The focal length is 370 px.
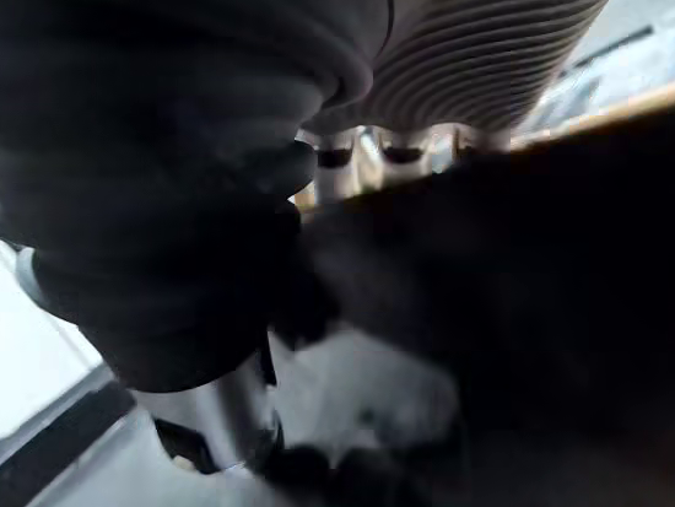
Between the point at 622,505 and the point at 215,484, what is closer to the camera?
the point at 622,505

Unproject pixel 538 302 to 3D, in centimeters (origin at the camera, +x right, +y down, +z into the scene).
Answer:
(4.8, 1.2, 8.6)

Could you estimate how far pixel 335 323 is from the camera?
0.121m

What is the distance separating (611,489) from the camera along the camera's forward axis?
0.072 metres

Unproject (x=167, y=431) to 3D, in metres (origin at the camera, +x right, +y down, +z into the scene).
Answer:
(-0.048, 0.050, 0.102)

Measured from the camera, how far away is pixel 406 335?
10.9 cm

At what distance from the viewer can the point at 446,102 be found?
3.43 inches

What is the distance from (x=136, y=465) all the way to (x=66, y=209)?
159 millimetres

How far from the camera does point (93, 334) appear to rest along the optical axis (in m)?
0.083

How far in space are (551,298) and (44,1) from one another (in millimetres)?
104

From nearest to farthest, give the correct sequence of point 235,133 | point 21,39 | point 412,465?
1. point 21,39
2. point 235,133
3. point 412,465

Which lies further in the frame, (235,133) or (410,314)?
(410,314)

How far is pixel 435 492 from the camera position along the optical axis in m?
0.093

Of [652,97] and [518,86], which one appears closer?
[652,97]

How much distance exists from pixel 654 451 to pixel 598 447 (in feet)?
0.033

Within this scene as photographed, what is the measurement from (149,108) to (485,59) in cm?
6.1

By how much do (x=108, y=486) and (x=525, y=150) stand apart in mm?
247

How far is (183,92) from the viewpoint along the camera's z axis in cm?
6.2

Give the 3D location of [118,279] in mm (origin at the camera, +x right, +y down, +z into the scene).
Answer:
(-45, 5, 77)

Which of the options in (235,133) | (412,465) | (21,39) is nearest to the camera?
(21,39)

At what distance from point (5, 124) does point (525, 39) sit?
89 millimetres

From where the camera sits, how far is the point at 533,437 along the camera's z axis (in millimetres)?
86

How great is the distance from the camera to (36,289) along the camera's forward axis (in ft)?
0.258
